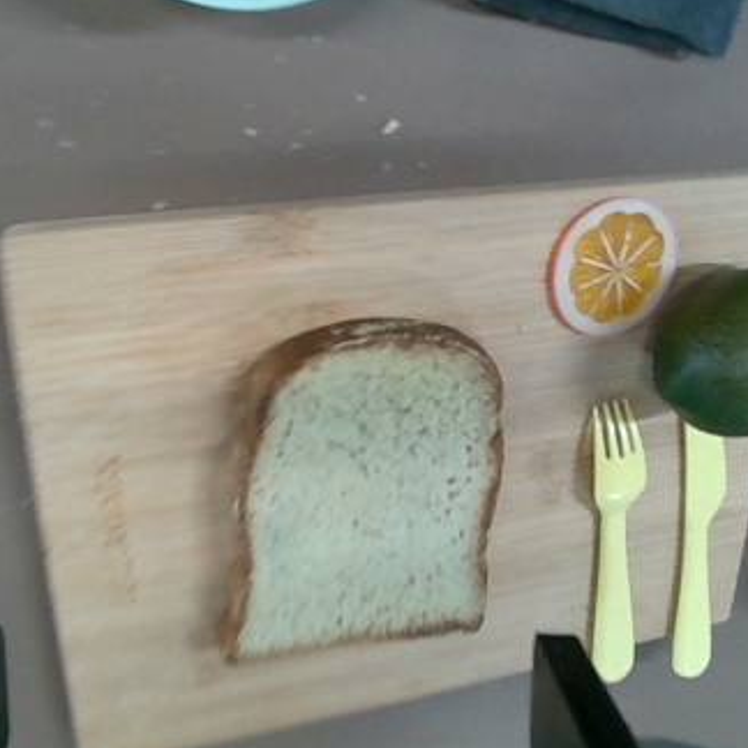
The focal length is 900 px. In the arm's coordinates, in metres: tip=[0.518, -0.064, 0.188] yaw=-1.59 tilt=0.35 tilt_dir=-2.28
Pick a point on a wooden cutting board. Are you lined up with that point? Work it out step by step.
Wooden cutting board: pixel (141, 312)
Where the gripper would land: (166, 340)
Gap right in the picture ≈ -0.007 m
Gap up in the picture ≈ 0.012 m
Picture right, in the arm's axes = (cos(yaw), sin(yaw)) = (cos(-1.59), sin(-1.59)) = (-0.019, -1.000)
Picture up, in the arm's axes = (-sin(yaw), cos(yaw)) = (1.000, -0.019)
Move = gap right * picture right + gap up * picture up = -0.007 * (-0.019, -1.000) + 0.012 * (1.000, -0.019) = (0.012, 0.007) m
New position = tip + move = (0.518, -0.064) + (0.012, 0.007) = (0.530, -0.057) m
Distance to move = sqrt(0.012^2 + 0.007^2) = 0.014 m
Lined up (within 0.02 m)? 0.014 < 0.02, so yes
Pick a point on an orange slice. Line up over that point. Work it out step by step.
Orange slice: pixel (610, 278)
Where the gripper would land: (166, 340)
Gap right in the picture ≈ 0.179 m
Gap up in the picture ≈ 0.009 m
Picture right, in the arm's axes = (cos(yaw), sin(yaw)) = (cos(-1.59), sin(-1.59)) = (-0.019, -1.000)
Picture up, in the arm's axes = (-sin(yaw), cos(yaw)) = (1.000, -0.019)
Move = gap right * picture right + gap up * picture up = 0.179 * (-0.019, -1.000) + 0.009 * (1.000, -0.019) = (0.006, -0.179) m
New position = tip + move = (0.518, -0.064) + (0.006, -0.179) = (0.524, -0.243) m
Distance to move = sqrt(0.006^2 + (-0.179)^2) = 0.179 m
Lined up before moving (within 0.02 m)? 0.179 >= 0.02, so no
